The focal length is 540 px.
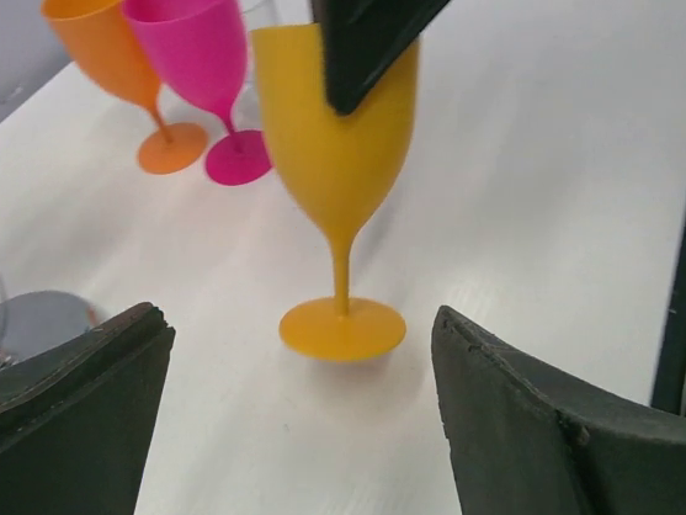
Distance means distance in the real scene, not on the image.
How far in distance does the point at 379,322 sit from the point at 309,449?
0.097 m

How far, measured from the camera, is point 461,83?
530 millimetres

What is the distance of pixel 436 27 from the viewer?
0.593 meters

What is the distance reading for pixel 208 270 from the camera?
431 mm

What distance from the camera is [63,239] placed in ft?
1.558

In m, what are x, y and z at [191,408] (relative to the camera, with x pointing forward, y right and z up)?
(0.362, -0.104, -0.104)

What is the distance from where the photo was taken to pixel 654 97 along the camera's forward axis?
1.579 feet

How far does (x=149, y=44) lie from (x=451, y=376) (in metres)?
0.345

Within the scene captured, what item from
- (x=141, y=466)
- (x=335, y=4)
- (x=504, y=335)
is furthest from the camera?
(x=504, y=335)

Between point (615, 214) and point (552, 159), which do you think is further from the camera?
point (552, 159)

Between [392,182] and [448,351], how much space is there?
150 millimetres

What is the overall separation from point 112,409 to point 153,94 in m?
0.409

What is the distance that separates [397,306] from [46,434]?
320 millimetres

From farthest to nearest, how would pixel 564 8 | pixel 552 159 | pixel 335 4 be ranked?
pixel 564 8 → pixel 552 159 → pixel 335 4

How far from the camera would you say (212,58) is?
1.255 feet

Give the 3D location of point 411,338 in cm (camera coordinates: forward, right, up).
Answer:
(37.3, 4.7, -5.6)

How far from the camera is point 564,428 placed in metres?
0.070

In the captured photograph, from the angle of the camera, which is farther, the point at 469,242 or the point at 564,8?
the point at 564,8

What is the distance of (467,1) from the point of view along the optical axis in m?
0.616

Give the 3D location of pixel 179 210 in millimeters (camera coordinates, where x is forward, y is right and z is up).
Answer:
(478, -149, 43)

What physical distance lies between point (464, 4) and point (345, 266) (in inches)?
17.96

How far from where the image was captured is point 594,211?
0.417 metres

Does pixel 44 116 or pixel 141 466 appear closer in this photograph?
pixel 141 466
